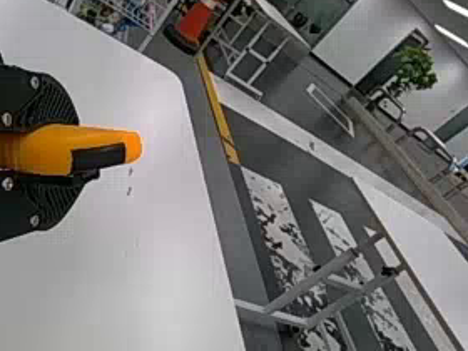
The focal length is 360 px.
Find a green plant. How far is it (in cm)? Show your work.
Position in the image: (415, 79)
Opposite edges: (404, 49), (414, 90)
Size in the image = √((414 − 404)² + (90 − 49)²) = 42 px
True size ≈ 80.3 cm
Depth = focal length × true size ÷ size in the image = 360 × 80.3 ÷ 42 = 688.3 cm
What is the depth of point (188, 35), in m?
3.395
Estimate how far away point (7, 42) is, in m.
0.525
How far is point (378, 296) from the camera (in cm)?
236.3
